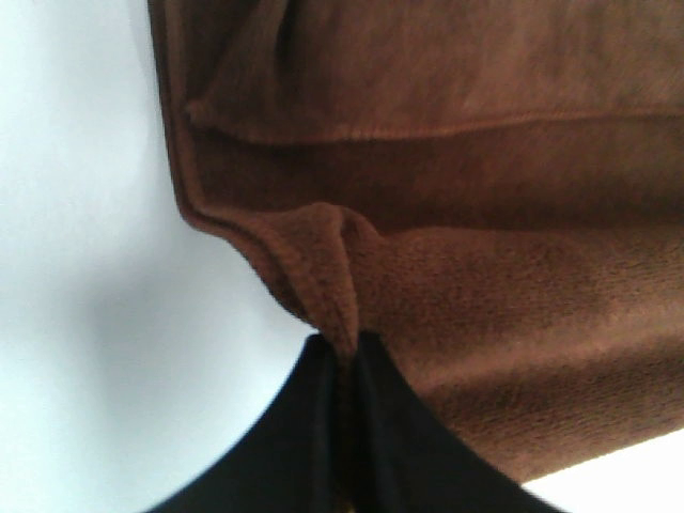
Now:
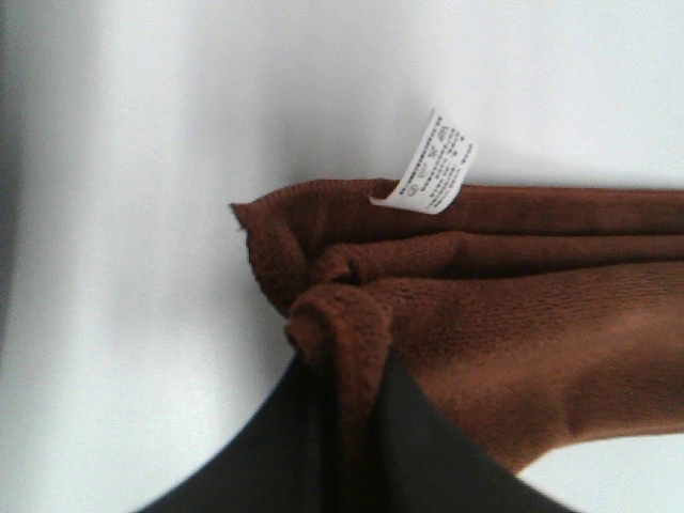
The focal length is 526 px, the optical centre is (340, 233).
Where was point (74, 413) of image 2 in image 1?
out of view
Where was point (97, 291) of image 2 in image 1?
out of view
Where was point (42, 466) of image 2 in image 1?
out of view
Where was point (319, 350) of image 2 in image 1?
on the gripper
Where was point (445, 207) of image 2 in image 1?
out of view
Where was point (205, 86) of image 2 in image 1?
out of view
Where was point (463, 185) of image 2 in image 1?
out of view
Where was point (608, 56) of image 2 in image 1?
out of view
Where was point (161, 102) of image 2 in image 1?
out of view
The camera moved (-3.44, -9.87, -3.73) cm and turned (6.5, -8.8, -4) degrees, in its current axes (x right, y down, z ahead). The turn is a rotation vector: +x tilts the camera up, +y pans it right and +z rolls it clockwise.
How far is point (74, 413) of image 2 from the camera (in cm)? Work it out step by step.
Same point in image 1: out of view, so can't triangulate
Estimated depth ≈ 19.7 cm
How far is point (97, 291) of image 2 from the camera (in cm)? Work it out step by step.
Same point in image 1: out of view, so can't triangulate
Estimated depth ≈ 19.4 cm
